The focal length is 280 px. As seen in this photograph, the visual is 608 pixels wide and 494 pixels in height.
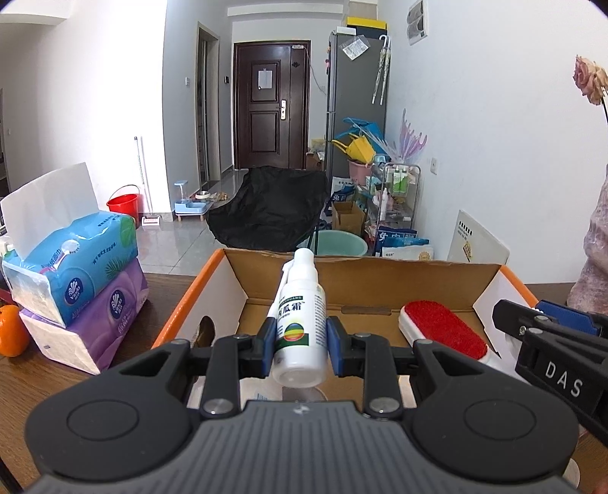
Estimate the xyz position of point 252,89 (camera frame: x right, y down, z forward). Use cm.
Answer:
(-77.3, -255.0, 384.0)

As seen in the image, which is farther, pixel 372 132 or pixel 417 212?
pixel 372 132

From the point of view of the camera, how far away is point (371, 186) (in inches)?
79.94

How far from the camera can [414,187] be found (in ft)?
5.531

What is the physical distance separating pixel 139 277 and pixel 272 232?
3.627 ft

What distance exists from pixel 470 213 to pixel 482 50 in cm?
76.8

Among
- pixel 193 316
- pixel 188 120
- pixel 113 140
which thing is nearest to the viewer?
pixel 193 316

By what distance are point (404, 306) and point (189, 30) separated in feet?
10.687

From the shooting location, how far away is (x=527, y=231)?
2.376 ft

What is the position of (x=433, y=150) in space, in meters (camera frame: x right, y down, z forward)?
(0.775, -0.611, 1.478)

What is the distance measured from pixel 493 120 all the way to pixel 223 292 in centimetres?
118.2

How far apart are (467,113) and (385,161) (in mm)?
908

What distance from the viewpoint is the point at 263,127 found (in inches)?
162.61

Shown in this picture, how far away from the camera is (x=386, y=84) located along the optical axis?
229.4 cm

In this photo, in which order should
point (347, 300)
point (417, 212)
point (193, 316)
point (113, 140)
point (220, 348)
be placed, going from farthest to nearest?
point (113, 140) → point (417, 212) → point (347, 300) → point (193, 316) → point (220, 348)

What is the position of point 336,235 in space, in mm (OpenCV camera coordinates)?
(227, -125, 1909)

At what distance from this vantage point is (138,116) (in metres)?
2.009

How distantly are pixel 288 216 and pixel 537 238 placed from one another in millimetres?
1137

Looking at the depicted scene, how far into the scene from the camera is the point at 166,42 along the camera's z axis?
5.760ft

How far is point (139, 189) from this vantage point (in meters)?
2.343

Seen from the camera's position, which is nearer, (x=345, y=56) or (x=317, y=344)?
(x=317, y=344)

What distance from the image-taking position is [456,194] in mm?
1239

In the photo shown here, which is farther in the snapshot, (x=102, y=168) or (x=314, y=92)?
(x=314, y=92)
